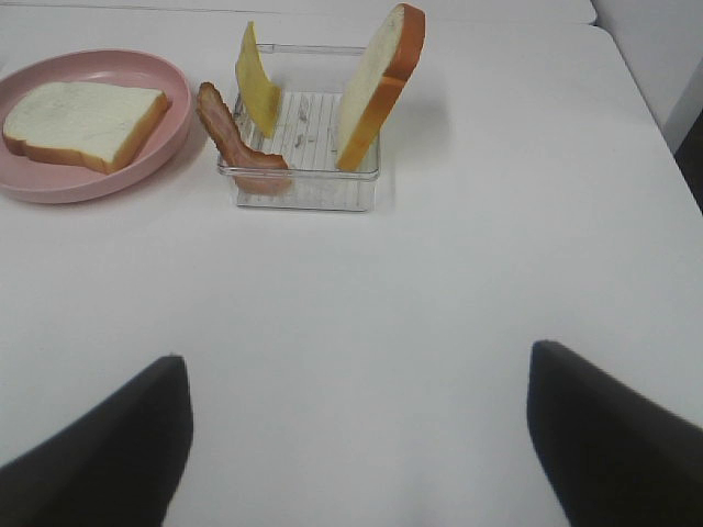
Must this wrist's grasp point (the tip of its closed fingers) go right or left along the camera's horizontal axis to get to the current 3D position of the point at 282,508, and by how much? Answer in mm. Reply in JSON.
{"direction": "left", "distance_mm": 40}

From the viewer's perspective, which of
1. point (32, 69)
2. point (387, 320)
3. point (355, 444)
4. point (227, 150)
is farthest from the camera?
point (32, 69)

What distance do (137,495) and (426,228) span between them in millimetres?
388

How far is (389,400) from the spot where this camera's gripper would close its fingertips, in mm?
257

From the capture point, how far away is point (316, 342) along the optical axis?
39.4 cm

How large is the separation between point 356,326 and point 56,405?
0.205m

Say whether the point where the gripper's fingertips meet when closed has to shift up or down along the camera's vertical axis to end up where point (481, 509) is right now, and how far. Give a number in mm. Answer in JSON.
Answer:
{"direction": "down", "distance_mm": 124}

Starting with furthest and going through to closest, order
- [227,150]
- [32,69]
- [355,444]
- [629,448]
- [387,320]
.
[32,69] → [227,150] → [387,320] → [355,444] → [629,448]

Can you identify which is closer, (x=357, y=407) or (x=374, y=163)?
(x=357, y=407)

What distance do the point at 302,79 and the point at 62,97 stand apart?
23.5 cm

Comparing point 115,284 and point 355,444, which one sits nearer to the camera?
point 355,444

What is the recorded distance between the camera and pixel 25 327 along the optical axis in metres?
0.400

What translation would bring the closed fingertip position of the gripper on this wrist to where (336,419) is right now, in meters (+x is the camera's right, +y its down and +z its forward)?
(-0.010, 0.083, 0.237)

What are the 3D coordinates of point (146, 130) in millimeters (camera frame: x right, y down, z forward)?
(-195, -108, 526)

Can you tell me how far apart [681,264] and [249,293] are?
0.342m

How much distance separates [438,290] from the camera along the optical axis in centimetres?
42.4

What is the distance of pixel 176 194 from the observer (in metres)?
0.489

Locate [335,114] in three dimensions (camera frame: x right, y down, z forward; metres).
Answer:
(-0.017, -0.132, 0.563)

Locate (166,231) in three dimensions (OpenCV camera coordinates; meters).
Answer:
(-0.155, -0.010, 0.461)

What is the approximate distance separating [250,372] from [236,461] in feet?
0.195

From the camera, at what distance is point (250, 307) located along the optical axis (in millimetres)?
413

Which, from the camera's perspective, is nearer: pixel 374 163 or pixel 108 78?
pixel 374 163

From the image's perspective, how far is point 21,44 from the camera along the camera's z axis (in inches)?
25.18

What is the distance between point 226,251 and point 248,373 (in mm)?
112

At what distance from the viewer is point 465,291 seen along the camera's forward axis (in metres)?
0.423

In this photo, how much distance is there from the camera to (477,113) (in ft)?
1.857

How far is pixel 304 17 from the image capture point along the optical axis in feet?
2.240
